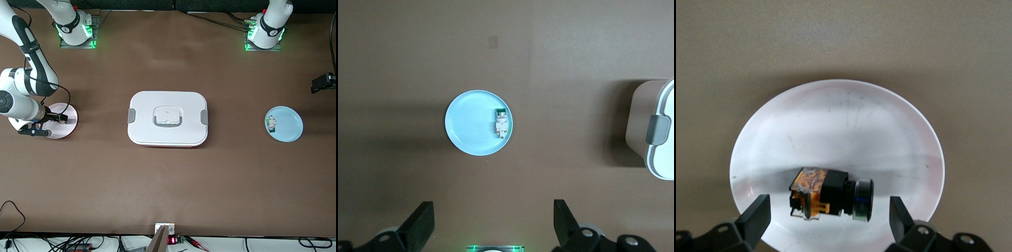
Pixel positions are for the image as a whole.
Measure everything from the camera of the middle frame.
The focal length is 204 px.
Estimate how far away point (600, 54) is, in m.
0.531
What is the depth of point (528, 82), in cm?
54.7
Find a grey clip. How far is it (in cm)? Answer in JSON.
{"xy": [658, 128], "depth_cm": 42.5}
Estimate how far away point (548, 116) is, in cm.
57.2
